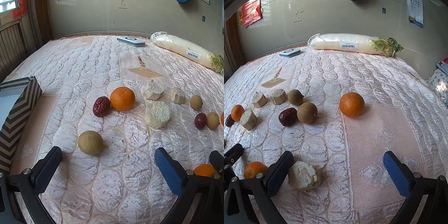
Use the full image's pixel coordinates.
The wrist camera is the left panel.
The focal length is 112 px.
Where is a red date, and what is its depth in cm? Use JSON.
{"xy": [101, 108], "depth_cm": 13.2}
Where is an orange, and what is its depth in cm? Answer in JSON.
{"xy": [122, 98], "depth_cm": 13.0}
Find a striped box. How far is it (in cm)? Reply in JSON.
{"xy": [24, 101], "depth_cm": 12.5}
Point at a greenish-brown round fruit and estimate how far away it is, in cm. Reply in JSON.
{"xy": [90, 142], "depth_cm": 10.1}
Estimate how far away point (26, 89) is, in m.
0.13
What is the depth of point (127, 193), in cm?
8.9
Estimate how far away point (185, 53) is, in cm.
27.3
